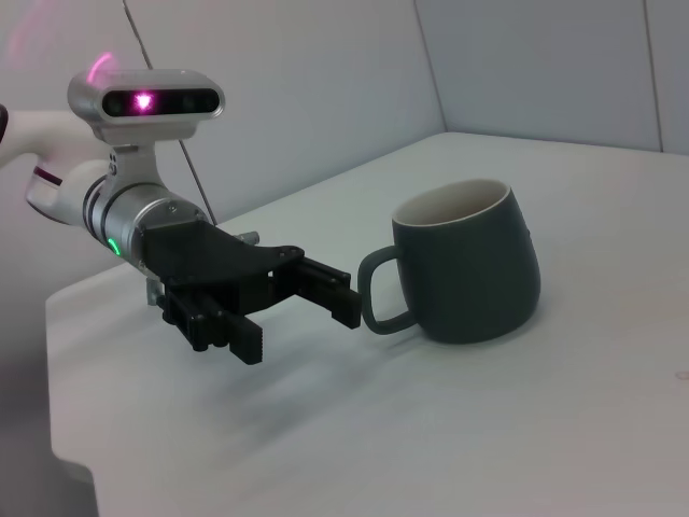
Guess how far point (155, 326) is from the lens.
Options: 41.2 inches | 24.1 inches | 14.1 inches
24.1 inches
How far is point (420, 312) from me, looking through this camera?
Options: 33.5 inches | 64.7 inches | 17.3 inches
17.3 inches
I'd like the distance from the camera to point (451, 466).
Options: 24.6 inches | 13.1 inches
13.1 inches
